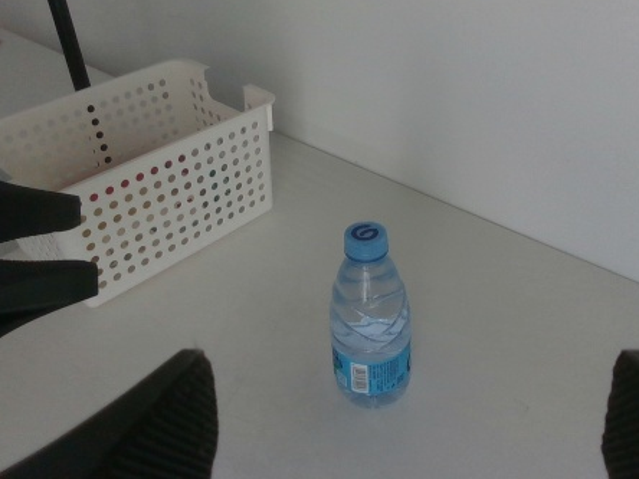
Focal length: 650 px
To grasp the bottle, the gripper must open about 6.0 cm.
Measured from the camera, the bottle is 47.0 cm away.
The dustbin sits 58.8 cm from the camera.
